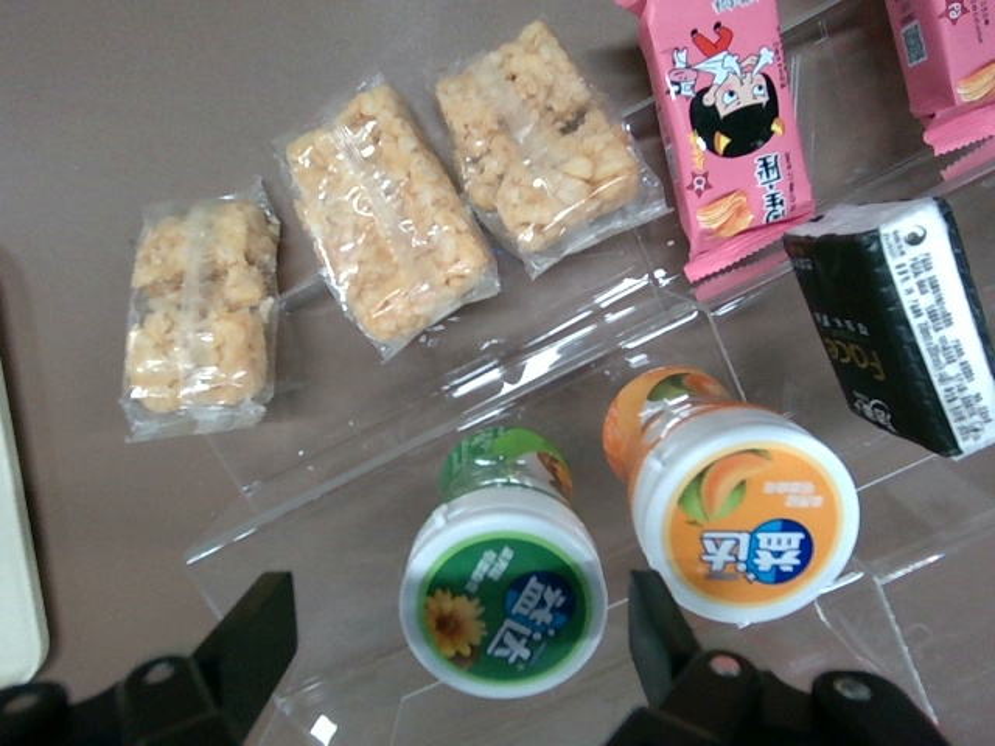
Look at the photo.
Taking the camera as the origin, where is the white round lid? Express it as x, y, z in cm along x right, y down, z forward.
(-0.1, 5.9, 15.3)

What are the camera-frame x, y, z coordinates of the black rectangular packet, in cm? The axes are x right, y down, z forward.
(11.3, -1.3, 16.7)

